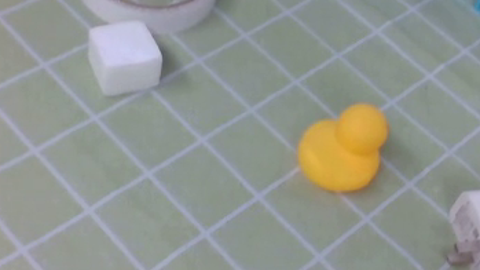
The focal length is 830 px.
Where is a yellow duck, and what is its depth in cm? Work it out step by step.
Position in the image: (340, 160)
Edges: (302, 172), (388, 132)
Apparent size = √((388 - 302)² + (172 - 132)²) = 95 px
Actual size ≈ 5.3 cm
Depth = focal length × actual size / apparent size = 830 × 5.3 / 95 = 46.3 cm
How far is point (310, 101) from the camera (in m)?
0.52
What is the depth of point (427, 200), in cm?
48.6
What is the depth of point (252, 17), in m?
0.55
